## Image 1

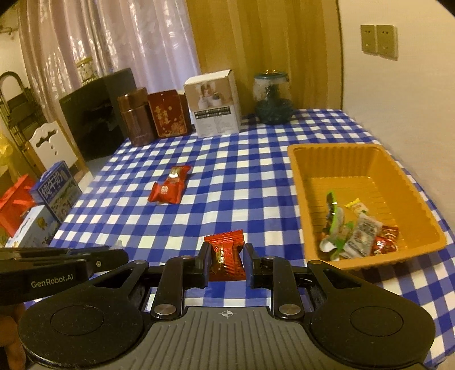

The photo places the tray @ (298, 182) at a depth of 12.1in.
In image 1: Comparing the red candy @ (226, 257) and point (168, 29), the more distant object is point (168, 29).
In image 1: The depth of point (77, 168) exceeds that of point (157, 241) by 41.0in.
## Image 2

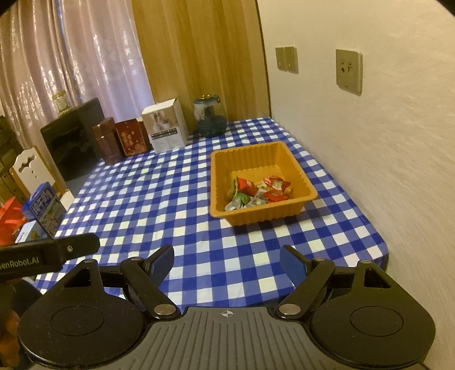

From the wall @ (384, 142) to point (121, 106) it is 72.3in.
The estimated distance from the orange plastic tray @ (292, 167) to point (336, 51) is 11.9in.
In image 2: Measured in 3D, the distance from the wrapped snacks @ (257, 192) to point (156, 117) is 19.8in.
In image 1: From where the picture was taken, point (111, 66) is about 49.7in away.
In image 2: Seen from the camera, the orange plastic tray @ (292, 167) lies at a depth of 19.6in.
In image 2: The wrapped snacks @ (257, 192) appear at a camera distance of 19.6in.
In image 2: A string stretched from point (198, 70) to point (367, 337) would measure 37.0in.
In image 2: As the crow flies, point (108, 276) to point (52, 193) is 48.9in.
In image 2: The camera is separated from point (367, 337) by 1.5in.
